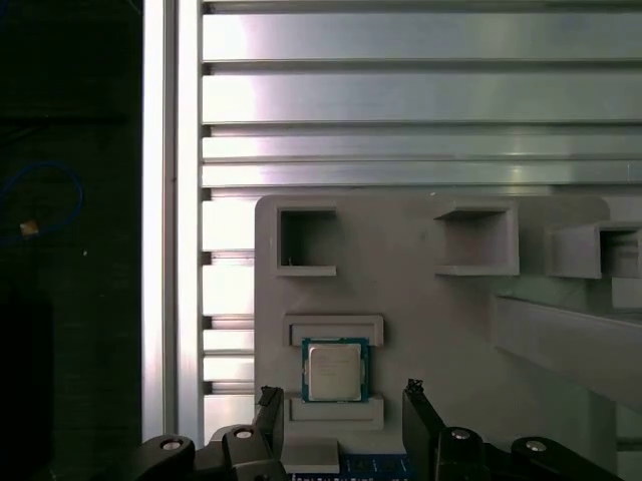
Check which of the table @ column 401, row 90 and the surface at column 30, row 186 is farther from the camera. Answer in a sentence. The surface at column 30, row 186 is the more distant one.
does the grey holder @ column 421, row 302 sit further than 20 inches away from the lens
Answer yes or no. No
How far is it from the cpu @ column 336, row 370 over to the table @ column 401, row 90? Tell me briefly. Estimated: 6.9 inches.
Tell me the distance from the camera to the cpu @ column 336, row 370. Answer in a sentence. I'd estimate 8.8 inches.
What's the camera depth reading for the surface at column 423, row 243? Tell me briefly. About 9.4 inches.
